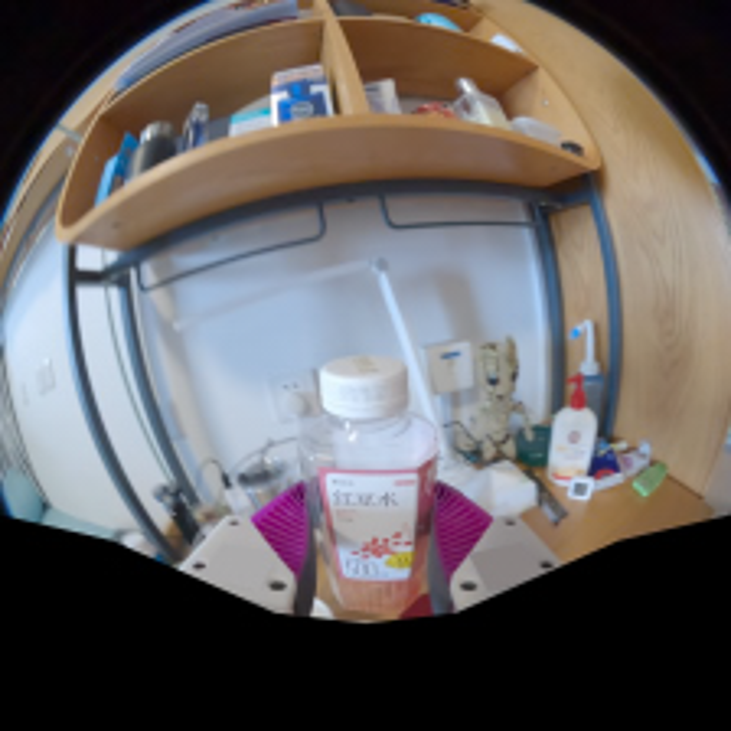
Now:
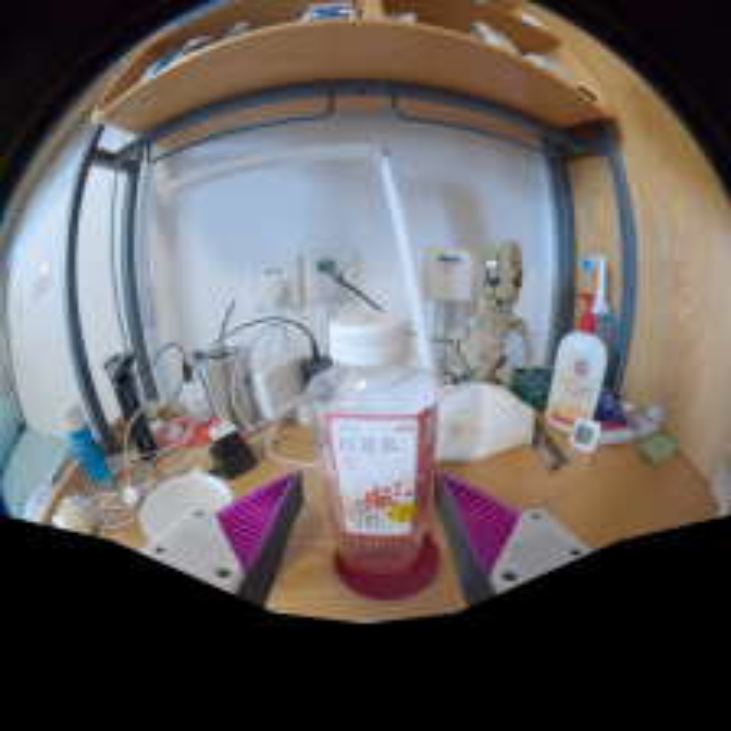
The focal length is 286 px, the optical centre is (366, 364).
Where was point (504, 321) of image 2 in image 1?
[505, 409]
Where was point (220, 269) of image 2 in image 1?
[239, 387]
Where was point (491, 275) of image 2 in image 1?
[491, 376]
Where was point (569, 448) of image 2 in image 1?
[568, 501]
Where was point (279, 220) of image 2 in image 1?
[287, 337]
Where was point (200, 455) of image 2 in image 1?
hidden
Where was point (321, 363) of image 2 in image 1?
hidden
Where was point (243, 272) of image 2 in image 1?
[262, 389]
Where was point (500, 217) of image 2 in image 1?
[491, 293]
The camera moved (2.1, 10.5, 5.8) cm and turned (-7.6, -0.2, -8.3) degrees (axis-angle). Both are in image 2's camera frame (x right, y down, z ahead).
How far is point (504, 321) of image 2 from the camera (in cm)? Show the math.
Same point in image 1: (505, 409)
Lens distortion: too large to triangulate
Estimated depth: about 35.4 cm
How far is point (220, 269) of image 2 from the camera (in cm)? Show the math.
Same point in image 1: (239, 387)
Lens distortion: too large to triangulate
Estimated depth: about 41.2 cm
